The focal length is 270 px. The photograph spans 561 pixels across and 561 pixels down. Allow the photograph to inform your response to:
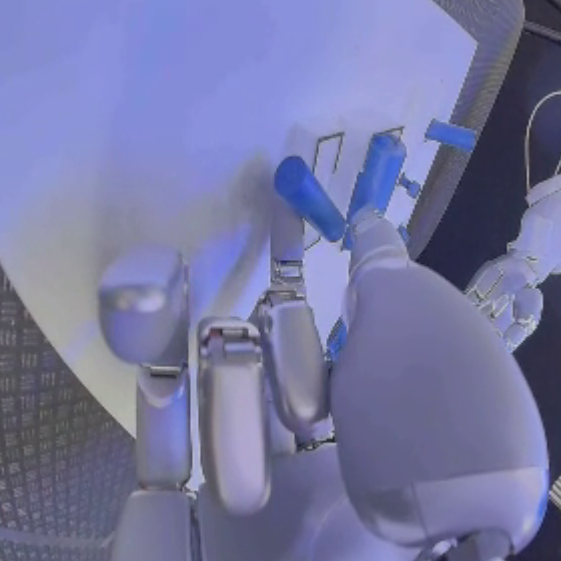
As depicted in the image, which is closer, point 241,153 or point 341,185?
point 241,153

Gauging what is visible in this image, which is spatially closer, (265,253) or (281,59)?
(281,59)

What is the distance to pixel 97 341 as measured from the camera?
0.089m

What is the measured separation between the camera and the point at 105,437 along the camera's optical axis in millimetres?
122

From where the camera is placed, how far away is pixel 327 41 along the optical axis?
0.094 meters

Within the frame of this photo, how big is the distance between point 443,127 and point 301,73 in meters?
0.169

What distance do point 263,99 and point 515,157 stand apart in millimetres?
785

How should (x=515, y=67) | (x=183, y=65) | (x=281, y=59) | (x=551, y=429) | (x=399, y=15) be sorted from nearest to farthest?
(x=183, y=65), (x=281, y=59), (x=399, y=15), (x=515, y=67), (x=551, y=429)

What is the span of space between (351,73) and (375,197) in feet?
0.184

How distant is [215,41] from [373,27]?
8.4cm

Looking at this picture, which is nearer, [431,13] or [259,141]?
[259,141]

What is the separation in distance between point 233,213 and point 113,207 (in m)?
0.049

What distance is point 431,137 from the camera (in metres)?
0.203

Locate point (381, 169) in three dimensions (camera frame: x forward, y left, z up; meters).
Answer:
(0.131, -0.052, 0.048)

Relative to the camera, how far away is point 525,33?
1.189 ft

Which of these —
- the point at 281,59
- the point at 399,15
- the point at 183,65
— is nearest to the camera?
the point at 183,65

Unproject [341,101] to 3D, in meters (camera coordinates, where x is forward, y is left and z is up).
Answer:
(0.120, -0.028, 0.071)

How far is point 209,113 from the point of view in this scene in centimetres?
8.1

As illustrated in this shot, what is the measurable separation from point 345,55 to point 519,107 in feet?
2.401

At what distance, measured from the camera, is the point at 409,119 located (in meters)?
0.178

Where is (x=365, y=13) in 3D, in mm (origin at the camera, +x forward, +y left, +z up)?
(96, -34, 99)

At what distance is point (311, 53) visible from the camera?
0.304 feet

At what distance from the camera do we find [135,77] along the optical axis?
60 millimetres
